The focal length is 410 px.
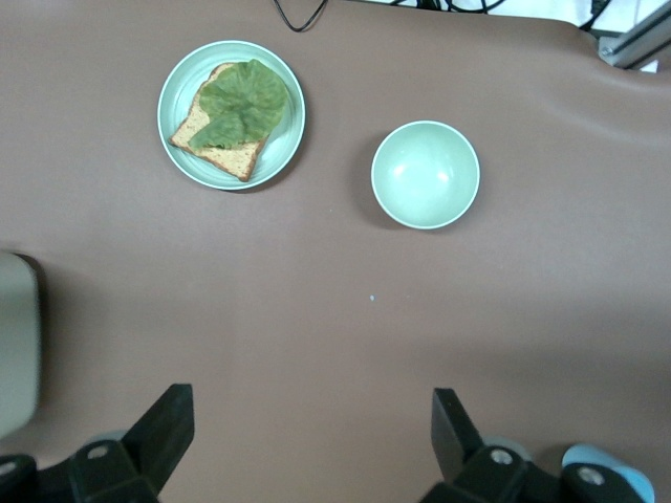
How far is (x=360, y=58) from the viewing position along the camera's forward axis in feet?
1.836

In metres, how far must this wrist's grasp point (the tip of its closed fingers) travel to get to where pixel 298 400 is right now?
0.435

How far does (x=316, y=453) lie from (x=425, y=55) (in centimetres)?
57.8

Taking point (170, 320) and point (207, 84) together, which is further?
point (170, 320)

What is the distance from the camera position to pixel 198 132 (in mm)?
529

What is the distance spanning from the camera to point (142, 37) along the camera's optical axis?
0.565 meters

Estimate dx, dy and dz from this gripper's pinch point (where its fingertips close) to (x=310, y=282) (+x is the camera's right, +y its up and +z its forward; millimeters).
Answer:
(-29, 25, 404)

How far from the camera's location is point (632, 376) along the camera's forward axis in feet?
1.845

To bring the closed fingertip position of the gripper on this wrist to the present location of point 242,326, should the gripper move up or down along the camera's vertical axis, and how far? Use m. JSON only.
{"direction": "down", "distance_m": 0.037}

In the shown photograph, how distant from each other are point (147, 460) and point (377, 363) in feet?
1.561

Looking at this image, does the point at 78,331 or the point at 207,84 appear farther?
the point at 78,331

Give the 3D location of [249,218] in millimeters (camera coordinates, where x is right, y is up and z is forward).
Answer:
(-125, 53, 568)

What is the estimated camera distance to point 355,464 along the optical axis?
0.573 metres

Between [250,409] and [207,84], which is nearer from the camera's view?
[207,84]

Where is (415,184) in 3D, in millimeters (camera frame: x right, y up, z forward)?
(104, 96, 551)

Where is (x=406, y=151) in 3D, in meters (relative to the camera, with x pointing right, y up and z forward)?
(0.090, 0.139, 0.541)

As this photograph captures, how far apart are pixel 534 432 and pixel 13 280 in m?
0.733

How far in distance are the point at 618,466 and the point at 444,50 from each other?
0.618 m

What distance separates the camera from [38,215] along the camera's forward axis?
0.574m

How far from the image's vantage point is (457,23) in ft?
1.824

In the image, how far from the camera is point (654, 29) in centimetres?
47.8

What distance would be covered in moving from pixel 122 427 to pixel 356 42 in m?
0.639

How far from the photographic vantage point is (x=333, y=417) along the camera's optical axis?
1.878 feet

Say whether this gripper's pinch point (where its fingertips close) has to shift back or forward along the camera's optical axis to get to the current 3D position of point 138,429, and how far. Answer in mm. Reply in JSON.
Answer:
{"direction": "back", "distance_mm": 48}

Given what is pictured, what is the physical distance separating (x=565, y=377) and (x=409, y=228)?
303mm
